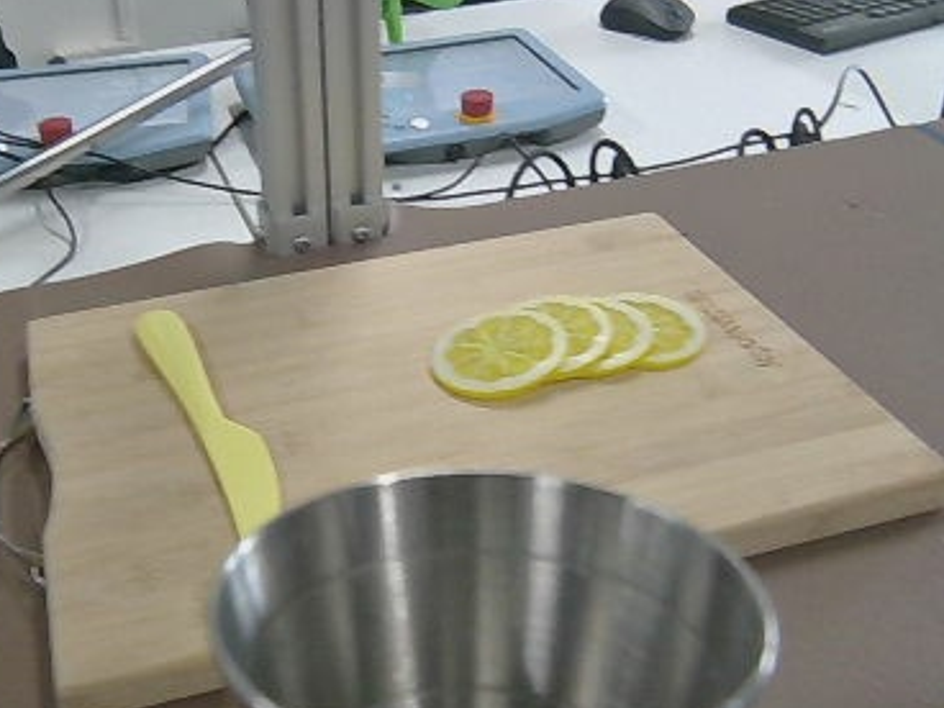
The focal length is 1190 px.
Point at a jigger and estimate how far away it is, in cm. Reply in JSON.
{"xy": [493, 678], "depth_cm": 16.9}
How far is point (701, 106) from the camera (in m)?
1.089
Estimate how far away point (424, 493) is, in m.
0.165
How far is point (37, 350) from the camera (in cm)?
53.9
